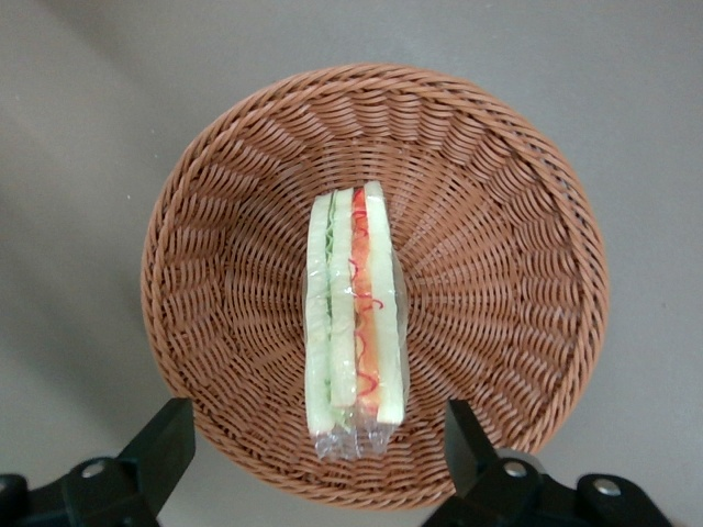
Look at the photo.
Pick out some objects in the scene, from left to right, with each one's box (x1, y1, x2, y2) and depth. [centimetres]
- brown wicker basket: [142, 64, 607, 509], 29.3 cm
- wrapped sandwich: [304, 181, 409, 459], 20.9 cm

